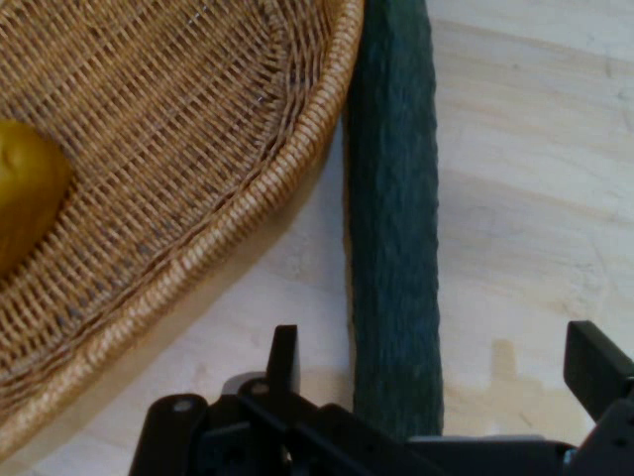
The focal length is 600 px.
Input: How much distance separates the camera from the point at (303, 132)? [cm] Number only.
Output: 20.9
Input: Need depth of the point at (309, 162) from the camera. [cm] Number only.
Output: 21.5
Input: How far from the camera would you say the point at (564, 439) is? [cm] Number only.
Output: 24.1
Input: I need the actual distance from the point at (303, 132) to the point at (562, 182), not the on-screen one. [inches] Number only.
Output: 5.0
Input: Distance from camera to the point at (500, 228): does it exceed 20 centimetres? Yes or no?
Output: yes
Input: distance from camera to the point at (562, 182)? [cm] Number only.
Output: 26.8
